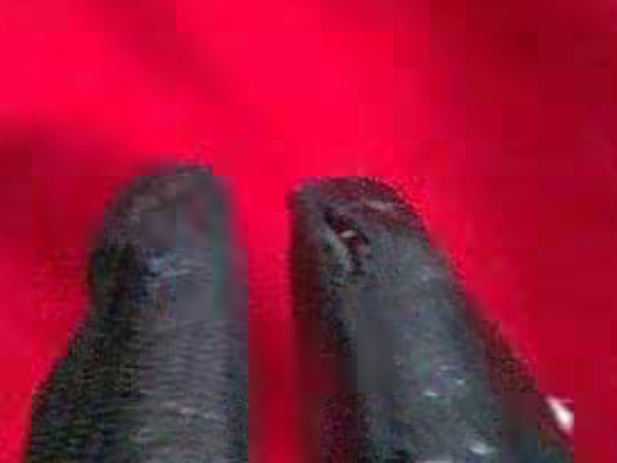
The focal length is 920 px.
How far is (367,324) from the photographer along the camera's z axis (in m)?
0.07

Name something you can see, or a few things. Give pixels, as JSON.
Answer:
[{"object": "red cloth", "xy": [536, 50]}]

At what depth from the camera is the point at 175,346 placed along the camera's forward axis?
0.06 meters

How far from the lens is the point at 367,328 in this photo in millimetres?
70

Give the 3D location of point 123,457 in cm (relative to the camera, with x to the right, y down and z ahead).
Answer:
(-1.2, 1.4, 5.8)

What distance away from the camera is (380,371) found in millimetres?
66

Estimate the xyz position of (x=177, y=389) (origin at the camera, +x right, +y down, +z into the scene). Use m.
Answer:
(-0.009, 0.010, 0.062)

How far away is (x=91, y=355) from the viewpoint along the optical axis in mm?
65

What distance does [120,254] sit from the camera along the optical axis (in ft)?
0.24

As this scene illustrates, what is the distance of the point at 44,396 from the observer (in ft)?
0.22

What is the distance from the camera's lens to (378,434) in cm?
6.2
